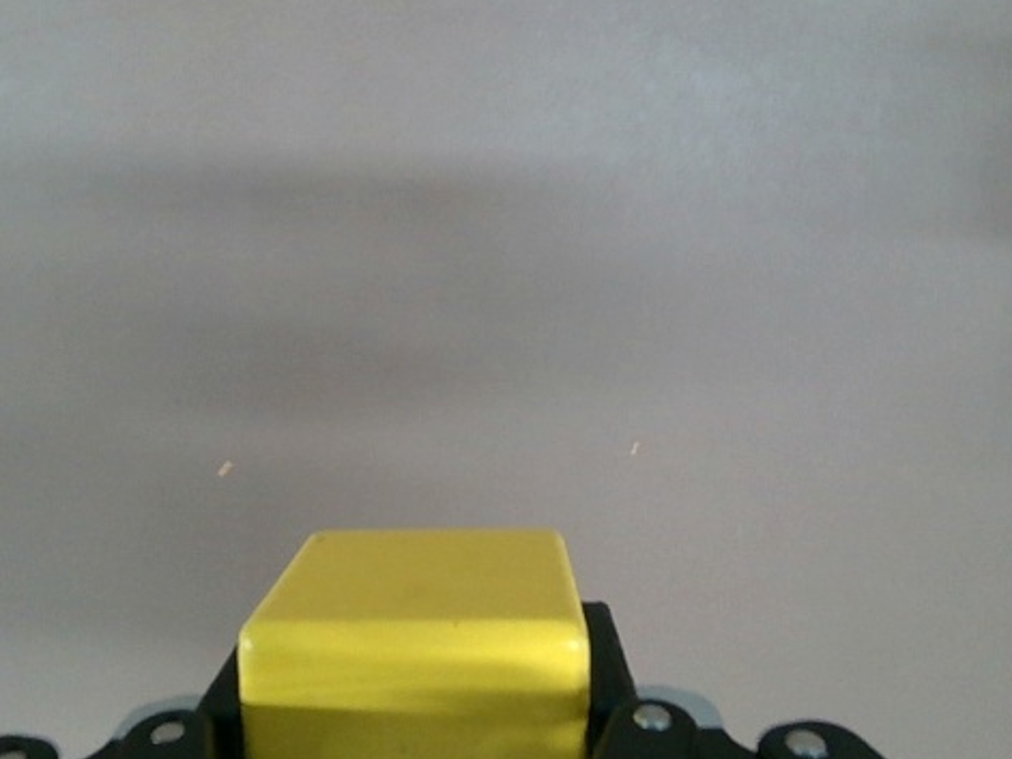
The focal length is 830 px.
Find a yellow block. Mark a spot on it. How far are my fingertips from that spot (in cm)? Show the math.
Where the fingertips would meet: pixel (431, 643), depth ~ 16.4 cm
Yellow block: pixel (417, 661), depth ~ 12.7 cm
Ahead = object depth - fingertip depth = 12.7 - 16.4 = -3.7 cm
Right of the fingertips ~ 0.0 cm
Down from the fingertips ~ -1.1 cm
Straight-line distance = sqrt(ahead**2 + right**2 + down**2) = sqrt((-3.7)**2 + 0.0**2 + (-1.1)**2) = 3.9 cm
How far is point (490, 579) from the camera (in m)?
0.15
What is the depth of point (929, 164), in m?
0.44
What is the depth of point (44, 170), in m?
0.47
